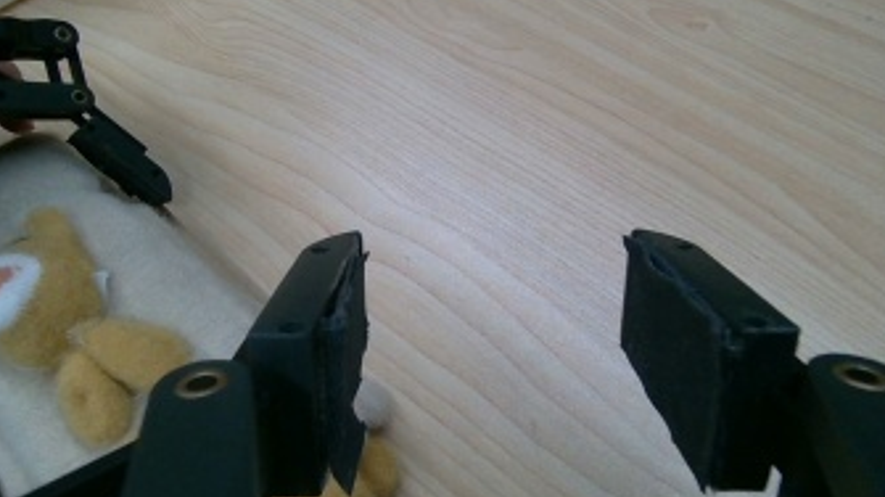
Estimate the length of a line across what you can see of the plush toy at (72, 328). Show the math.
Actual size ≈ 5.3 cm
Edge pixels: (3, 255), (134, 393)
Apparent size = √((134 - 3)² + (393 - 255)²) = 190 px
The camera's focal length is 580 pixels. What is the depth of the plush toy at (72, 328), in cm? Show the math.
Depth = focal length × actual size / apparent size = 580 × 5.3 / 190 = 16.2 cm
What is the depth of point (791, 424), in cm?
7.0
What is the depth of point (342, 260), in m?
0.092
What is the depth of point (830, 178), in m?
0.222
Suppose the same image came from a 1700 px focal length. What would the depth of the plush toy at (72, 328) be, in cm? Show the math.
Depth = focal length × actual size / apparent size = 1700 × 5.3 / 190 = 47.4 cm
